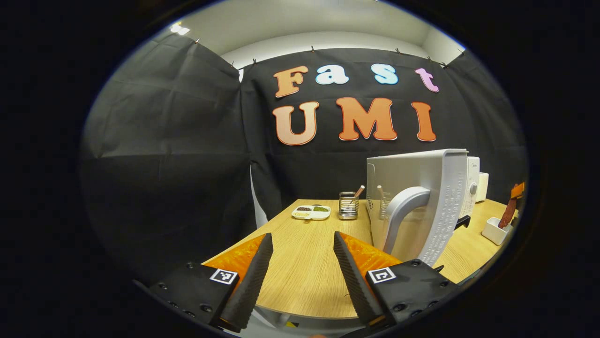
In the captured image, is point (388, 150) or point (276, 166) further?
point (276, 166)

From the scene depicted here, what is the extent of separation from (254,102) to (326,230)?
1.08 meters

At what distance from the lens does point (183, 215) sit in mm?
507

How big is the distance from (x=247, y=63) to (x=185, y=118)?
104.0cm

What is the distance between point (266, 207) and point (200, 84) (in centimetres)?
109.4

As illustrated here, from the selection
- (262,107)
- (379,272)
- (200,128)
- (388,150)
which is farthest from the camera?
(262,107)

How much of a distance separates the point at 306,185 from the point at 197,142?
0.72 m

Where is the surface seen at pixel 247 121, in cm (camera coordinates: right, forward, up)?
(-38.9, 100.6, 41.6)

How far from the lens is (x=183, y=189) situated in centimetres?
52.9

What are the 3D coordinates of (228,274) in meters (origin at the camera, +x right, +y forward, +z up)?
(-0.043, 0.063, -0.071)

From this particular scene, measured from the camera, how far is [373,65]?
2.442ft

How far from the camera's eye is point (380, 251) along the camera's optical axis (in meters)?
0.09

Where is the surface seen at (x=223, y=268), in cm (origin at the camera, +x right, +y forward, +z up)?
(-5.3, 7.3, -7.7)

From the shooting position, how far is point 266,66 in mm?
994

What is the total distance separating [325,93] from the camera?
859 mm

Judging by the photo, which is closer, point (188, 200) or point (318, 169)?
point (188, 200)

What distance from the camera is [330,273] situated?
230 mm

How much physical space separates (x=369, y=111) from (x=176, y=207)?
1.19 meters

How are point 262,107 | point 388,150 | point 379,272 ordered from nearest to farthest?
1. point 379,272
2. point 388,150
3. point 262,107

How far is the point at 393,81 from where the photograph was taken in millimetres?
715

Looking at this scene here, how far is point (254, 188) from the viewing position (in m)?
1.05

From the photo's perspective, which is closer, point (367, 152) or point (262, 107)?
point (367, 152)

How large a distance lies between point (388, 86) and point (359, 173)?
0.72m
